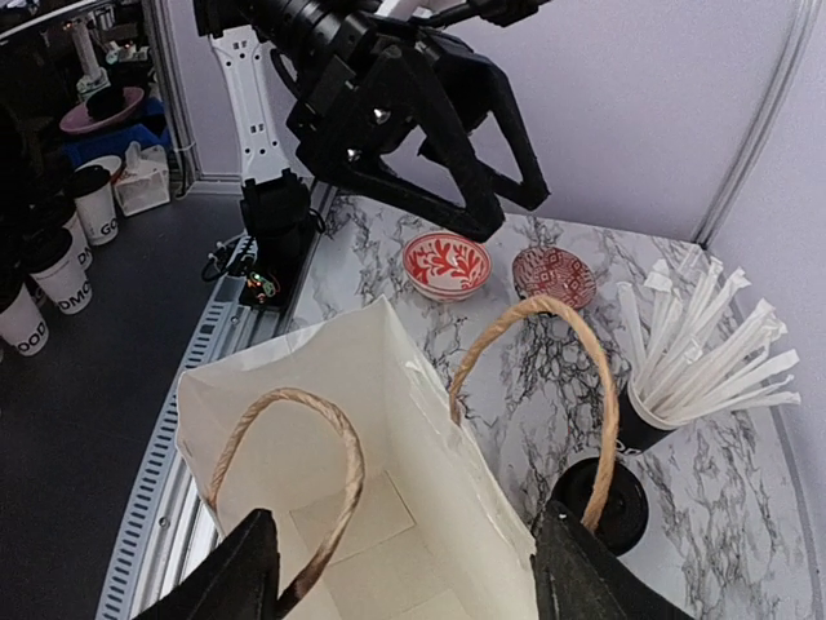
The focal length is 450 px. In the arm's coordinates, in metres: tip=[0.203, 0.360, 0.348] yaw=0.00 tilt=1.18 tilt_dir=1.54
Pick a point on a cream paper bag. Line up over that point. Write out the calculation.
Cream paper bag: at (411, 568)
Going straight down, the gripper lands at: (377, 608)
Error right in the picture ≈ 0.032 m
Error up in the picture ≈ 0.040 m
Picture right, in the arm's axes = (cos(yaw), sin(yaw)) = (cos(0.00), sin(0.00)) = (1.000, 0.000)
Picture up, in the arm's axes = (-sin(yaw), cos(yaw)) = (0.000, 1.000)
Move = error right * picture right + error up * picture up = 0.032 * (1.000, 0.000) + 0.040 * (0.000, 1.000) = (0.032, 0.040) m
Goal = tip + move = (0.203, 0.360) + (0.032, 0.040) = (0.235, 0.400) m
Distance to move = sqrt(0.032^2 + 0.040^2) = 0.051 m
Lined up already (within 0.02 m)? 0.051 >= 0.02, so no
